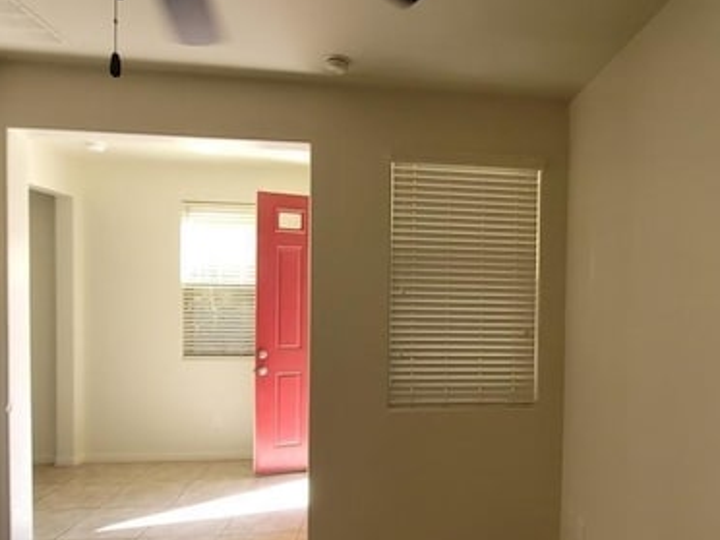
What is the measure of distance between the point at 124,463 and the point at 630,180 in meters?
4.52

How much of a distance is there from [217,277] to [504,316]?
291cm

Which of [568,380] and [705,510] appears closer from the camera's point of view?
[705,510]

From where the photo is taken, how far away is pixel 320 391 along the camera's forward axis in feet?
8.71

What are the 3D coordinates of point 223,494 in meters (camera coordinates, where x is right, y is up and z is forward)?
(-0.95, -1.67, 3.86)

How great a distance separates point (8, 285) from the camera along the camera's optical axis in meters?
2.79

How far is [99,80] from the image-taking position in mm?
2792

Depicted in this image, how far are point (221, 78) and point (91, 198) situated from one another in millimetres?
2515

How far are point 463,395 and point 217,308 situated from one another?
2784 millimetres

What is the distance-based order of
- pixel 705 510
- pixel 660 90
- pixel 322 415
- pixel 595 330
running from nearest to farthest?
pixel 705 510 < pixel 660 90 < pixel 595 330 < pixel 322 415

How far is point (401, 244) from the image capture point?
8.89 feet

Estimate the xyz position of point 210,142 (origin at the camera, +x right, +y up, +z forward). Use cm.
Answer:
(-71, 62, 280)

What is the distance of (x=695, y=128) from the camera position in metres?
1.49

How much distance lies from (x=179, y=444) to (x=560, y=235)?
3.73 metres

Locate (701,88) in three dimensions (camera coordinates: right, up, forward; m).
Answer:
(1.09, 0.58, 1.48)

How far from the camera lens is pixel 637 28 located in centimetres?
188

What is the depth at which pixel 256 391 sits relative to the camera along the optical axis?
13.8ft

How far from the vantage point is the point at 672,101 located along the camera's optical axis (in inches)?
64.9

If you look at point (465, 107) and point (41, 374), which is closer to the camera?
point (465, 107)

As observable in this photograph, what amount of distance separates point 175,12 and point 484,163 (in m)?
1.49

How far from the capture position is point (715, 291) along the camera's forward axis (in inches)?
52.6

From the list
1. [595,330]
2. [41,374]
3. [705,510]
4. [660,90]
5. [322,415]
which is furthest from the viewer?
[41,374]

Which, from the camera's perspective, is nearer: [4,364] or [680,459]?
[680,459]
